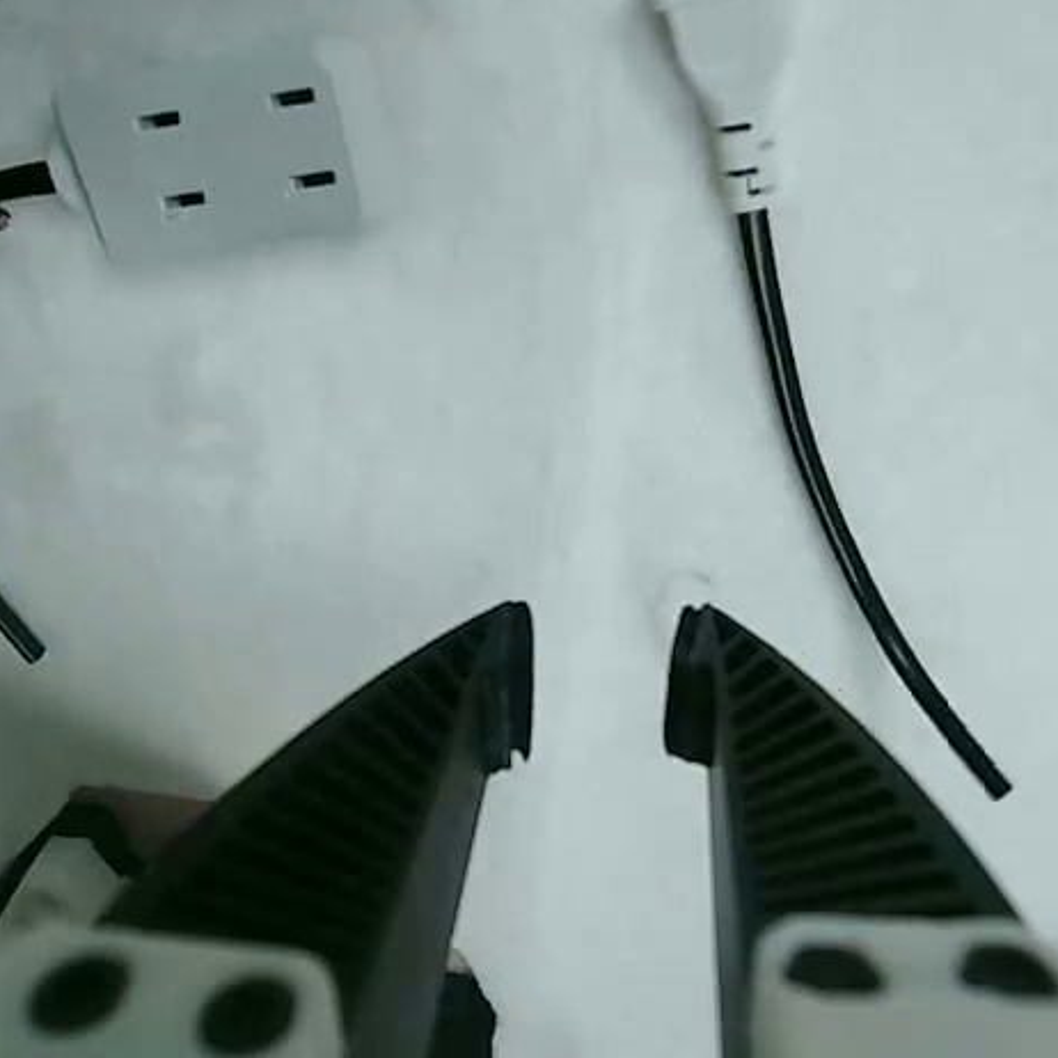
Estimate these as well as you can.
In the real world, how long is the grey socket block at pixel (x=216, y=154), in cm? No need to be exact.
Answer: About 4 cm
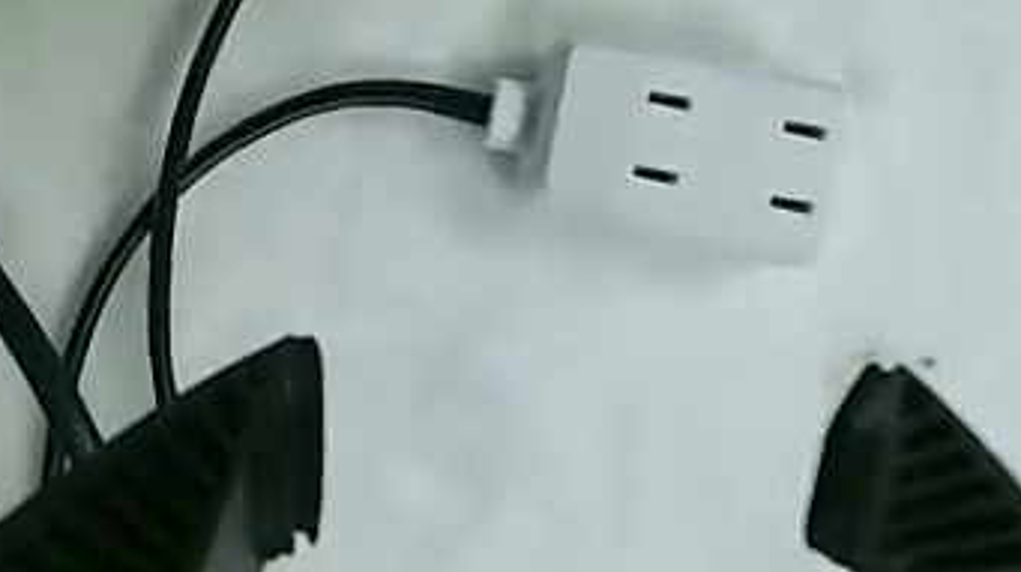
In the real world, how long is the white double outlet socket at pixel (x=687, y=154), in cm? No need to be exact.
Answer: About 5 cm
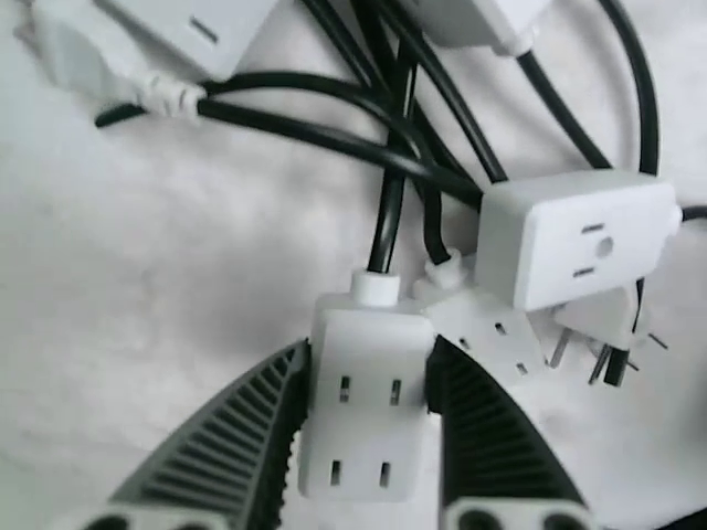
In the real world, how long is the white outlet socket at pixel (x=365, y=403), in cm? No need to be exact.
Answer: About 6 cm
